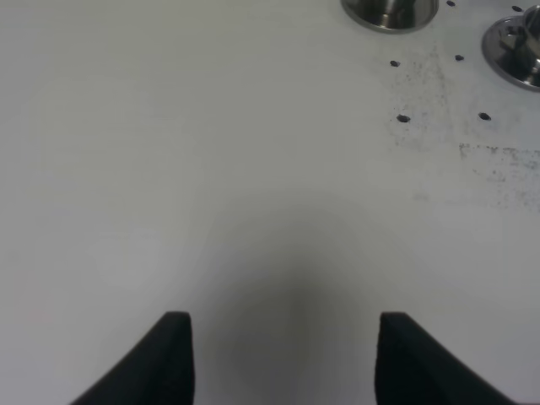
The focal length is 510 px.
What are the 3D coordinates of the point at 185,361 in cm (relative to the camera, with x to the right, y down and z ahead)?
(-2.0, 3.4, 11.2)

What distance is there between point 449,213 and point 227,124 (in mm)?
180

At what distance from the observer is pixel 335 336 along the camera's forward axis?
311mm

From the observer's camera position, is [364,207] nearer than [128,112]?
Yes

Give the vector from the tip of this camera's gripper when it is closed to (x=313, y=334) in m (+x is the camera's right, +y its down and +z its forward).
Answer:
(0.020, 0.048, 0.187)

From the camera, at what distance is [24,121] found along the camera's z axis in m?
0.388

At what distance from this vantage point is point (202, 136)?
0.393 metres

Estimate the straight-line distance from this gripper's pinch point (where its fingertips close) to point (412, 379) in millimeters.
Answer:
34

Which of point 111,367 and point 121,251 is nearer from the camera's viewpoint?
point 111,367

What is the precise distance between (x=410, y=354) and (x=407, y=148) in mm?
323

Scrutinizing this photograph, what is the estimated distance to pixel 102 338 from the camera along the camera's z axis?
0.982ft

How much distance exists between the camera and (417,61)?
46.4cm

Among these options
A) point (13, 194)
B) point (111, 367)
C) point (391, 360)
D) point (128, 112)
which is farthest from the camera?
point (128, 112)

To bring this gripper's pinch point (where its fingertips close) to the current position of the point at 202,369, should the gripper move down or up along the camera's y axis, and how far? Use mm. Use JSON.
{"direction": "down", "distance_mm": 63}

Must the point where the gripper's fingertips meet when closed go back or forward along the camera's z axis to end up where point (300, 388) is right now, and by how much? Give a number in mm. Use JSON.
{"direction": "forward", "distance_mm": 169}

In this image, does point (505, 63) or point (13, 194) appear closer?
point (13, 194)

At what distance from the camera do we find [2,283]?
314mm

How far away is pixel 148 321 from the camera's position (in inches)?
12.09

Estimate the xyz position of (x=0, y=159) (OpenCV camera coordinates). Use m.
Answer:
(-0.194, -0.033, 0.367)

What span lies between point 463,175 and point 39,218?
30.6 cm

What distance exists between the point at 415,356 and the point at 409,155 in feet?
1.046

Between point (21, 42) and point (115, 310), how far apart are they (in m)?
0.266

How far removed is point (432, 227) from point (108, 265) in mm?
221

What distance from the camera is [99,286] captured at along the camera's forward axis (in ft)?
1.042

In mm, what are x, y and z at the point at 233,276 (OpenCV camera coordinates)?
(-27, 45, 329)

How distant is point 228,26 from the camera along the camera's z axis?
1.543 feet

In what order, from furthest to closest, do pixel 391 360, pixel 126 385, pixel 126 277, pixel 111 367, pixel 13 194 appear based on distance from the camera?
1. pixel 13 194
2. pixel 126 277
3. pixel 111 367
4. pixel 391 360
5. pixel 126 385
